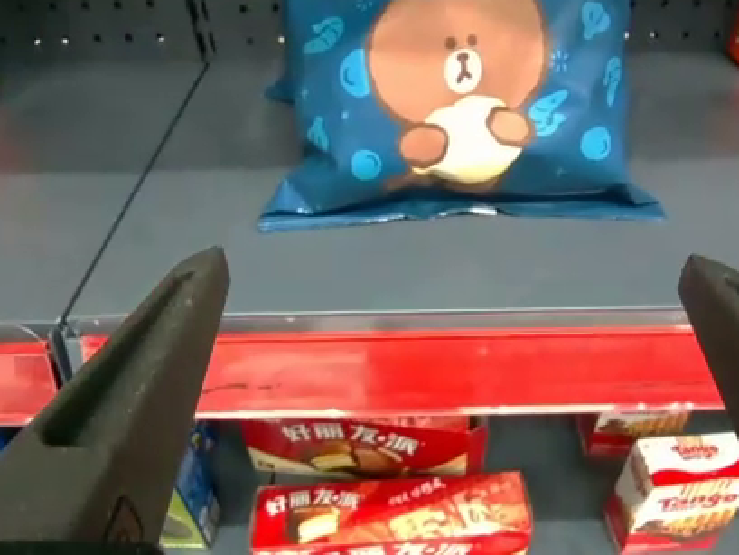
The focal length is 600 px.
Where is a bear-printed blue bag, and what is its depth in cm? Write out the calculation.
Position in the image: (452, 82)
Edges: (289, 96), (625, 85)
Apparent size = sqrt((625 - 289)^2 + (96 - 85)^2) = 336 px
True size: about 16.6 cm
Distance = focal length * true size / apparent size = 600 * 16.6 / 336 = 29.6 cm
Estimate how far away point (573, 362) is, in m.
0.268
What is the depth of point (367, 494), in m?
0.513
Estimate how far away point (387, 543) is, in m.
0.495
